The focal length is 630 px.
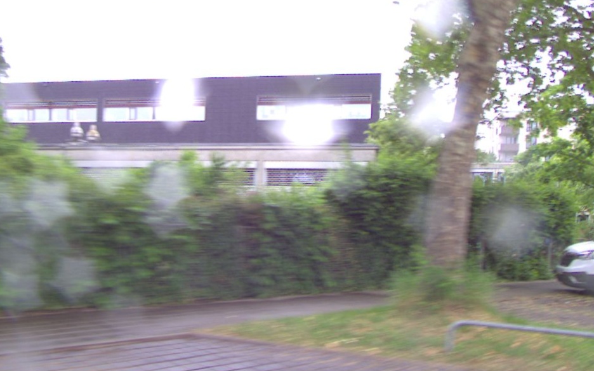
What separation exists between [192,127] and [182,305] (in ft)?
131

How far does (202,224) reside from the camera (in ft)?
35.0

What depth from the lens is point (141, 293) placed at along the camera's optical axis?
31.8ft

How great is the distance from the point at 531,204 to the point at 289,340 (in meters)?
13.7

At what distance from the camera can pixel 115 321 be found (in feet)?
26.2

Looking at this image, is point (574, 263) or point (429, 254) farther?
point (574, 263)

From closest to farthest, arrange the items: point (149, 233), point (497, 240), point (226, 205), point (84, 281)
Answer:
1. point (84, 281)
2. point (149, 233)
3. point (226, 205)
4. point (497, 240)

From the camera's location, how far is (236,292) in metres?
11.1

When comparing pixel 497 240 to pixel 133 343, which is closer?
pixel 133 343

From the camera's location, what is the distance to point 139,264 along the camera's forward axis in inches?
373

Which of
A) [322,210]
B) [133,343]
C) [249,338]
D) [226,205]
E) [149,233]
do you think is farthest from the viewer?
[322,210]

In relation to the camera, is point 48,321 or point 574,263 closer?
point 48,321

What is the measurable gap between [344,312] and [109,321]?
3.44 metres

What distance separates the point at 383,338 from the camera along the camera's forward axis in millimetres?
7900

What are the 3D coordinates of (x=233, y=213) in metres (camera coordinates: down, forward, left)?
(0.48, 11.19, 1.14)

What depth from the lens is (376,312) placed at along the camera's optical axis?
9.04 m

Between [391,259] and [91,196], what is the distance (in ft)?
24.9

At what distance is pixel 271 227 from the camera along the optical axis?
38.7 feet

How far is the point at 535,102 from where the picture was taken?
23.6 meters

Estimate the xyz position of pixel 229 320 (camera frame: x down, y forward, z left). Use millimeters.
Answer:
(1775, 8455, 929)

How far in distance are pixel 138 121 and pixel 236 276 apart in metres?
40.3

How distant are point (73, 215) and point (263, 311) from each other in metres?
3.13

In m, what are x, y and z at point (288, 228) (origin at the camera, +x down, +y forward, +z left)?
(0.81, 12.19, 0.18)
